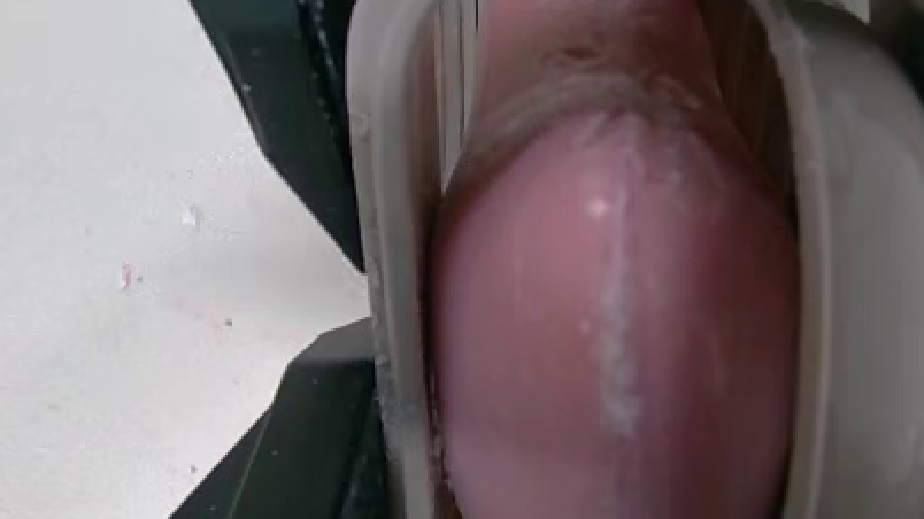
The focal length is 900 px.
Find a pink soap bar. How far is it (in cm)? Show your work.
Location: (614, 262)
Edges: (433, 298), (796, 298)
Size in the image = 796 - 433 = 363 px
Physical size: about 2.4 cm
Distance = focal length * physical size / size in the image = 900 * 2.4 / 363 = 6.0 cm
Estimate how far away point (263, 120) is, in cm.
6.6
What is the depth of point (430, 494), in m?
0.07
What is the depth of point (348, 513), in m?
0.06
